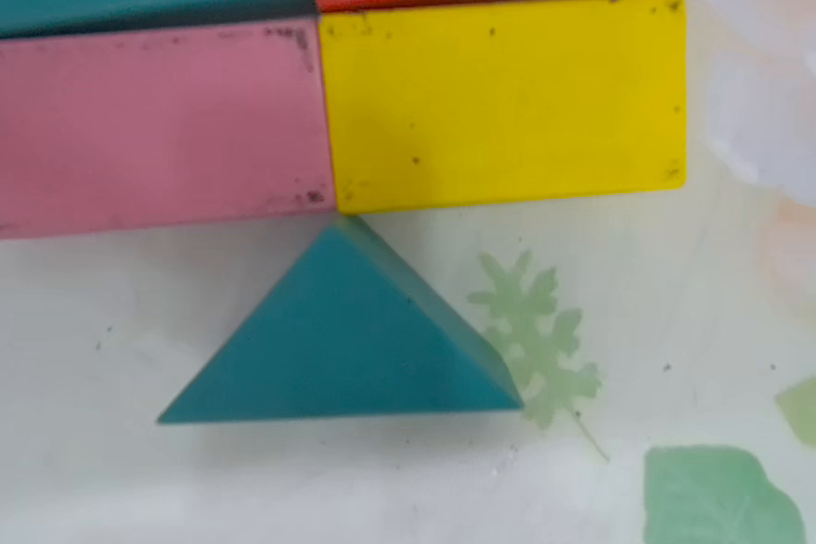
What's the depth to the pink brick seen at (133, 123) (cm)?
10.0 cm
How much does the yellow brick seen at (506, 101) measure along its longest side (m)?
0.060 m
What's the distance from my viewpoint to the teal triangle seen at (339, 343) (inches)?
3.7 in
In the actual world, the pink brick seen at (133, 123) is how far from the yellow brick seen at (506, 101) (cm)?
6.0 cm
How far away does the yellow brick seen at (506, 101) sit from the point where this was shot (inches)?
4.1 in
